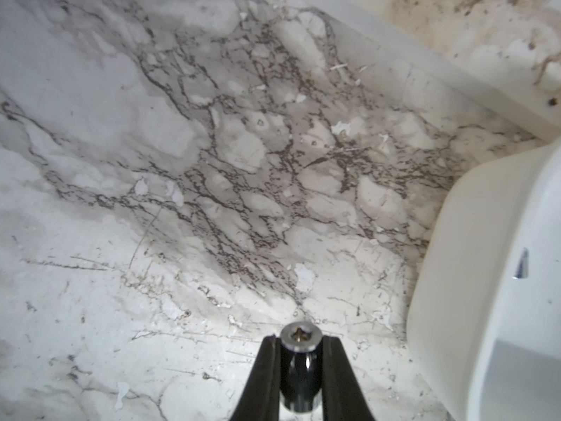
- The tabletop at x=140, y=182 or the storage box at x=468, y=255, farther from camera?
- The tabletop
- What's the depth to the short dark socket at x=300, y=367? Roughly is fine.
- 7 centimetres
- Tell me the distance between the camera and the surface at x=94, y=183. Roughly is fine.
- 14 centimetres
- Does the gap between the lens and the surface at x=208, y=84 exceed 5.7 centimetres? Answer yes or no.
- Yes
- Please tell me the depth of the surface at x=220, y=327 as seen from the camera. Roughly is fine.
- 15 centimetres
